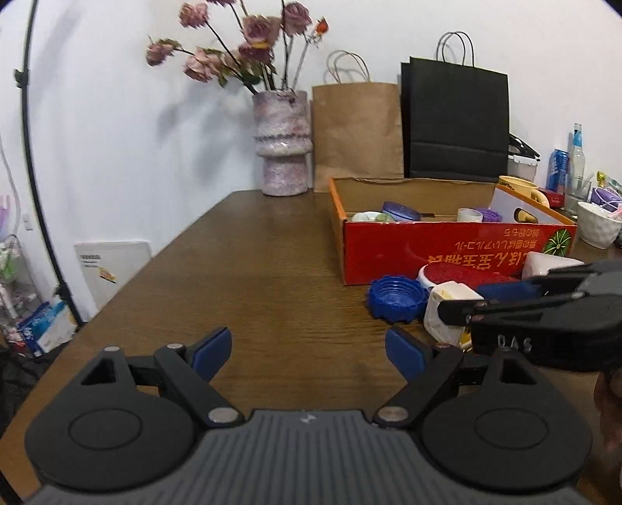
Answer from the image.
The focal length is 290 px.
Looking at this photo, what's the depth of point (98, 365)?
0.072 m
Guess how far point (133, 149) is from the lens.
0.723 m
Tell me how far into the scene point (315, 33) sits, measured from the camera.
0.395 m
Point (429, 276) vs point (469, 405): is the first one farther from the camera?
yes
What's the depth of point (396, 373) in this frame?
0.192 m
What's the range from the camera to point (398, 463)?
0.043 m
